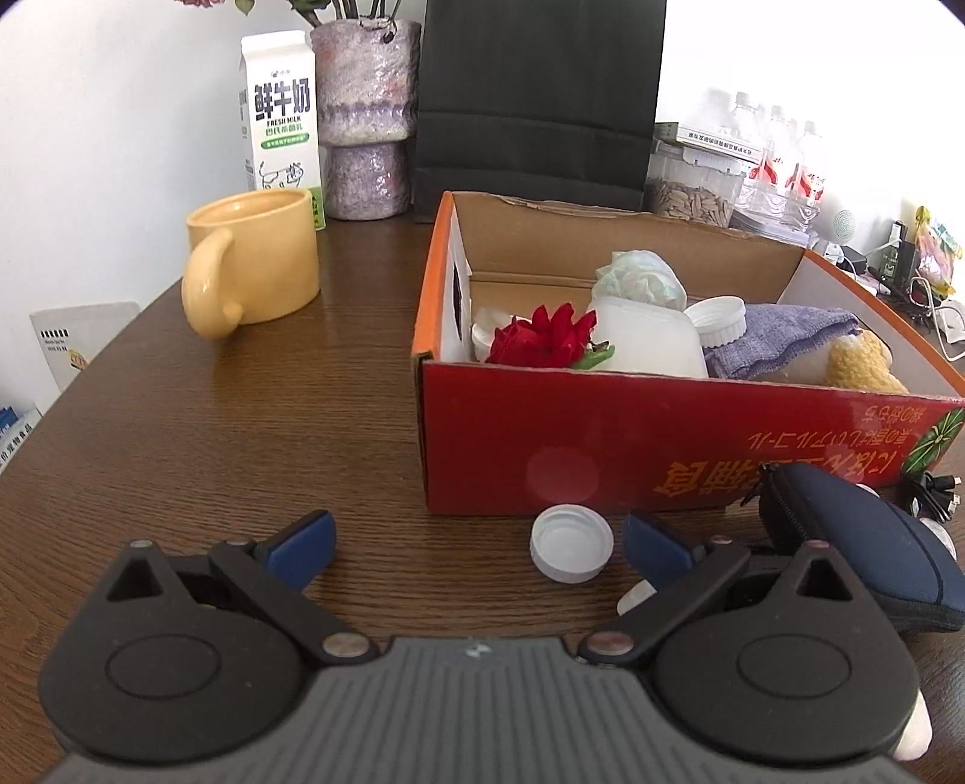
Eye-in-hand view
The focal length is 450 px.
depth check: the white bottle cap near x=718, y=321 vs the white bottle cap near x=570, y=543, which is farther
white bottle cap near x=718, y=321
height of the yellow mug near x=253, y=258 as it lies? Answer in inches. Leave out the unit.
3.0
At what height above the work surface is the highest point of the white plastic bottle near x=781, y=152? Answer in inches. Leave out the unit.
7.9
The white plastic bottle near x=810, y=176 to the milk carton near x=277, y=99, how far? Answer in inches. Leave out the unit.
26.5
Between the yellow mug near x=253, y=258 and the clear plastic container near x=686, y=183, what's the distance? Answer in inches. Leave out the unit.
17.4
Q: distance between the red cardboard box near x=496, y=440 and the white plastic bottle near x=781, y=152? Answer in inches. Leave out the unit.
24.3
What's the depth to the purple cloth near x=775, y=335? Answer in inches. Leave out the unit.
8.0
